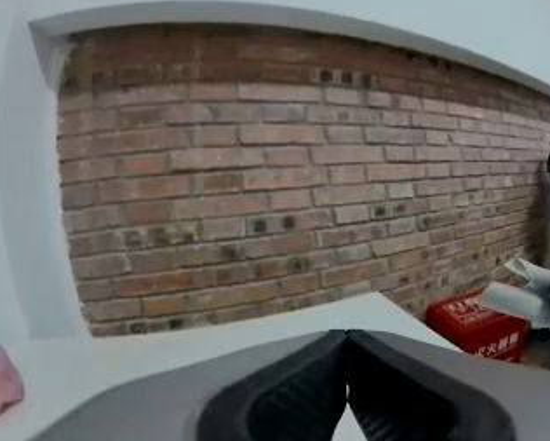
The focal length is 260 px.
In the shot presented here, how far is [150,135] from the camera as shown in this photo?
2.091 ft

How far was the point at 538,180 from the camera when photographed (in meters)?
0.908

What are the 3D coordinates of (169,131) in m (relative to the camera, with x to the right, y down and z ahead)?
(-0.270, -0.216, 0.644)

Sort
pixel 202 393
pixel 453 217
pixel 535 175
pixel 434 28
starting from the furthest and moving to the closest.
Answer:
pixel 535 175 → pixel 453 217 → pixel 434 28 → pixel 202 393

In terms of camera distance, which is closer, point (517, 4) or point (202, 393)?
point (202, 393)

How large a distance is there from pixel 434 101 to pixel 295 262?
0.734 metres

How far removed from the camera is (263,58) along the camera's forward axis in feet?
2.146

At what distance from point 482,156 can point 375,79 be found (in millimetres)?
574

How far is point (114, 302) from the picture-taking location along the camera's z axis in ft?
2.185

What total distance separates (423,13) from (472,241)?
0.861m

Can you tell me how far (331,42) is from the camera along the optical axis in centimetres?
67.5

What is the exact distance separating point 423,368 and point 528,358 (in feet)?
5.450

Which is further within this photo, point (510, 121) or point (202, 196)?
point (510, 121)

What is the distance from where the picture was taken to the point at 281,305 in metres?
0.739

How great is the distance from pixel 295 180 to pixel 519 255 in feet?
3.868

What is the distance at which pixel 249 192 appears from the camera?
27.25 inches

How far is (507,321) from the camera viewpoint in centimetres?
64.7

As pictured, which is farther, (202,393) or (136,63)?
(136,63)

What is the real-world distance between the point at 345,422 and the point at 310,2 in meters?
0.793

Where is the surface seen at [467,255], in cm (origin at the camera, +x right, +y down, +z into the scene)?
(74.7, 15.3, 84.9)

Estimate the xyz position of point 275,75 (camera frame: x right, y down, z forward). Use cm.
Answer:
(-1.2, -39.4, 66.6)

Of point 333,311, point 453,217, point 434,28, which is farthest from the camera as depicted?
point 453,217

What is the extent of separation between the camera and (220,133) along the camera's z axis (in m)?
0.664
